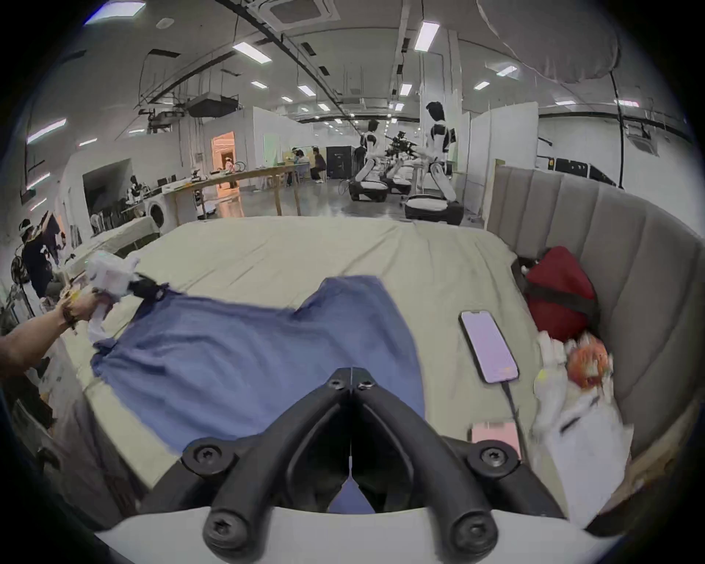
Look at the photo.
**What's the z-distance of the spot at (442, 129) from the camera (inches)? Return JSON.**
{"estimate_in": 65.5}

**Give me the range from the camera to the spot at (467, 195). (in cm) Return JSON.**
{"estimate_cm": 317.9}

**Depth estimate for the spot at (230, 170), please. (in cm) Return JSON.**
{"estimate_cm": 201.1}

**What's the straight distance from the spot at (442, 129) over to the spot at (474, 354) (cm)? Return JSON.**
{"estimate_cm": 231.7}

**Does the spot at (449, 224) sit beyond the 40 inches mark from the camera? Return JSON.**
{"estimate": true}

